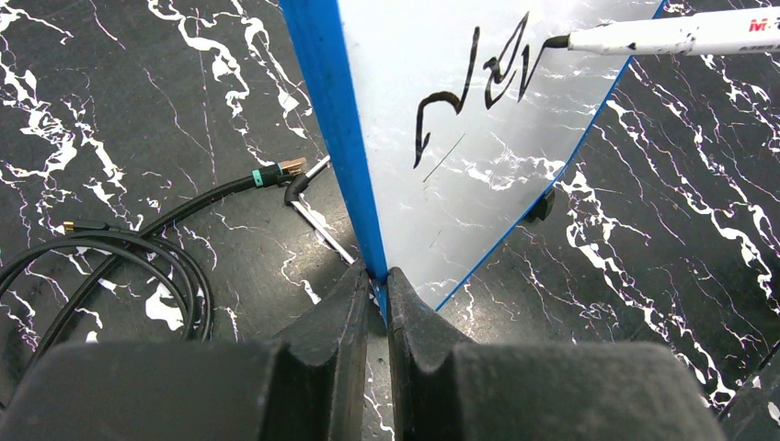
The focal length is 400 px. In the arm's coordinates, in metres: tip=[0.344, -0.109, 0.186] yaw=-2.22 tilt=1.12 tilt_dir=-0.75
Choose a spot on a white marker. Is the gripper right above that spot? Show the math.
White marker: pixel (724, 32)
Going straight down, the gripper lands at: (376, 271)
Gap right in the image: about 0.071 m
Gap up in the image: about 0.052 m
Image right, in the arm's axes = (cos(yaw), sin(yaw)) = (cos(-2.22), sin(-2.22)) = (-0.605, -0.797)
Image up, in the arm's axes = (-sin(yaw), cos(yaw)) = (0.797, -0.605)
Move = gap right * image right + gap up * image up = 0.071 * (-0.605, -0.797) + 0.052 * (0.797, -0.605) = (-0.002, -0.088) m
Goal = tip + move = (0.344, -0.109) + (-0.002, -0.088) = (0.342, -0.197) m
Length of the move = sqrt((-0.002)^2 + (-0.088)^2) = 0.088 m
Lined up (within 0.02 m)? 0.088 >= 0.02, so no
